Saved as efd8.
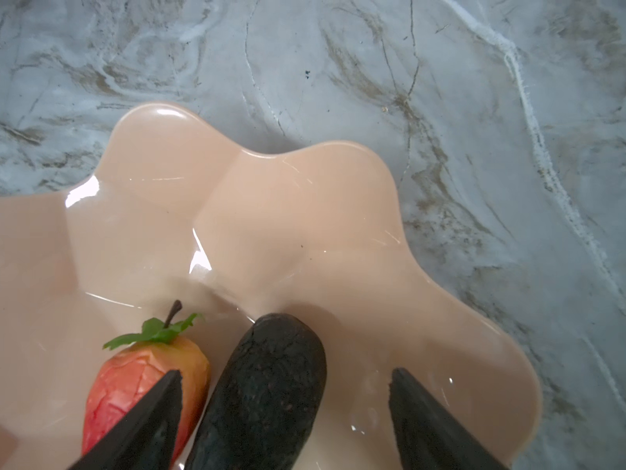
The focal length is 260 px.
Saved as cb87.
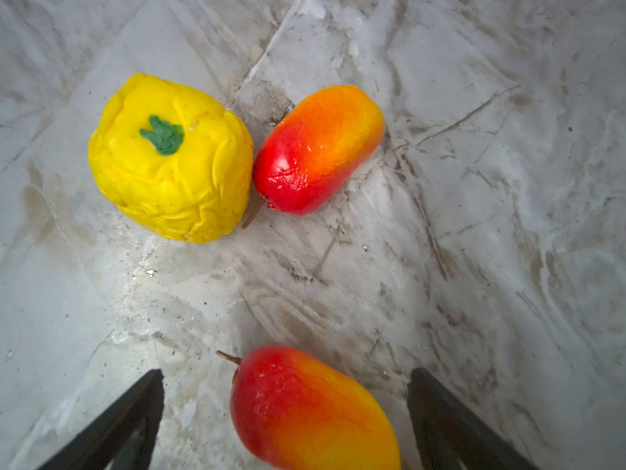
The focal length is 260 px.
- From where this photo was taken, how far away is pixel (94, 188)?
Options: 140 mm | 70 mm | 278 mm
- 140 mm
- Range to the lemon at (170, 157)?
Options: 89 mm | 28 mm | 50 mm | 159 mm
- 89 mm
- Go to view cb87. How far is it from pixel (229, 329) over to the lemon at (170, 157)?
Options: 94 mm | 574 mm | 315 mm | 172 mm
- 94 mm
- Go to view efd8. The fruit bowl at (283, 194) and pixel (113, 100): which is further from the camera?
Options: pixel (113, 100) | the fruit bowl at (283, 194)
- pixel (113, 100)
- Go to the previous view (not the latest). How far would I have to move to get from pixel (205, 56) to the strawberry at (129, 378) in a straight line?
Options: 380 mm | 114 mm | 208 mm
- 208 mm
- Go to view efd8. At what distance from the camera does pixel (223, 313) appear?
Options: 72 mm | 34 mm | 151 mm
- 151 mm
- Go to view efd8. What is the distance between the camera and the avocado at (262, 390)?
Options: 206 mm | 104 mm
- 104 mm
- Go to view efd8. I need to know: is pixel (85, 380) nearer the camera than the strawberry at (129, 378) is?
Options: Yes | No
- No
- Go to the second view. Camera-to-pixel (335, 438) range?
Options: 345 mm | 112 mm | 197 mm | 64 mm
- 112 mm
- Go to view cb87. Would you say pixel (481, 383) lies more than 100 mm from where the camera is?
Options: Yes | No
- Yes
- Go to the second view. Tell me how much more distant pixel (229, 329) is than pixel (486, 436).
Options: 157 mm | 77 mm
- 77 mm
